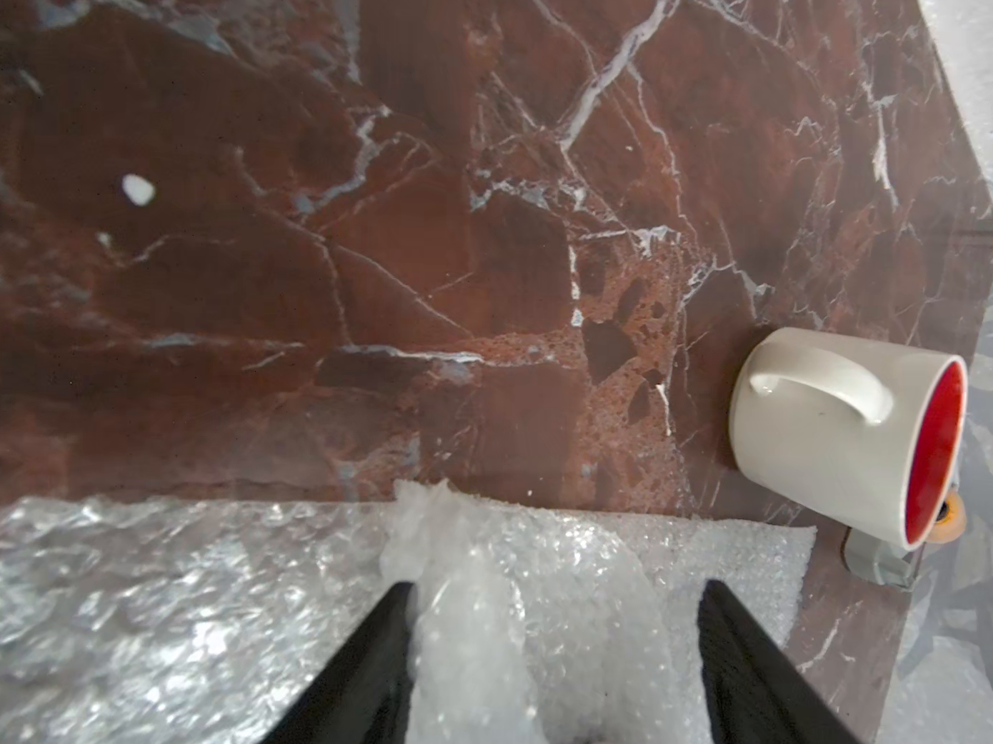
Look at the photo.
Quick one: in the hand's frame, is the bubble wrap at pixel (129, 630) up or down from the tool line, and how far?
0.016 metres down
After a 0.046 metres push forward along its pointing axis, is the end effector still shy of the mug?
Yes
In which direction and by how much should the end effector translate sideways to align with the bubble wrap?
0.095 metres to the left
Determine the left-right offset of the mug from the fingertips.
0.123 metres to the right
